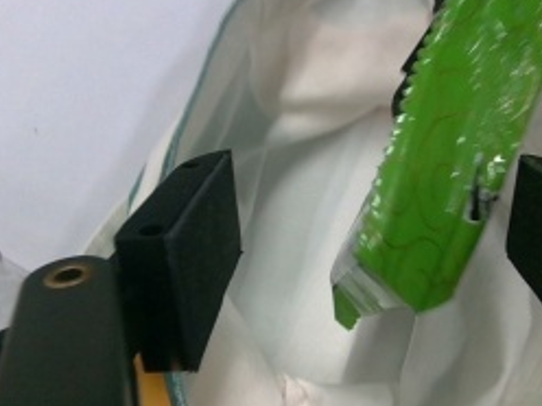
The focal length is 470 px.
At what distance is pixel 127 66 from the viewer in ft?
1.179

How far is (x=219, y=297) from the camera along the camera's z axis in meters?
0.098

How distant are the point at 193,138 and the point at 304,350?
5.29 inches

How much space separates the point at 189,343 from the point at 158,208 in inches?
0.94

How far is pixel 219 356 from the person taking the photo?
192 millimetres

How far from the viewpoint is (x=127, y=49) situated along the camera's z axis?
366 millimetres

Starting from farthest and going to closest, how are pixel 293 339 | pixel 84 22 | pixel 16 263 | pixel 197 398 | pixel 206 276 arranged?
1. pixel 84 22
2. pixel 16 263
3. pixel 293 339
4. pixel 197 398
5. pixel 206 276

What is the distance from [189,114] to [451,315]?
152mm

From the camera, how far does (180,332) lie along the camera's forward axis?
8.1 cm

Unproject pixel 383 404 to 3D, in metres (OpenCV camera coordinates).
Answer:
(0.051, 0.091, 0.209)

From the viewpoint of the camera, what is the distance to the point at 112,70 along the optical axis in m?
0.358

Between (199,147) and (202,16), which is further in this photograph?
(202,16)

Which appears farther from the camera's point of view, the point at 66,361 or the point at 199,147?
the point at 199,147

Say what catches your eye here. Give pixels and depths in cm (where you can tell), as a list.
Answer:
- white cloth (317,101): 29.4 cm
- green packet (460,156)

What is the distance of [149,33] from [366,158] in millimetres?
192

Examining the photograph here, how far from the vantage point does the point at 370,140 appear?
323mm

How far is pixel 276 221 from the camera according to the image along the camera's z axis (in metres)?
0.299

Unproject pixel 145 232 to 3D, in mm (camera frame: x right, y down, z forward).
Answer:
(-20, 5, 81)
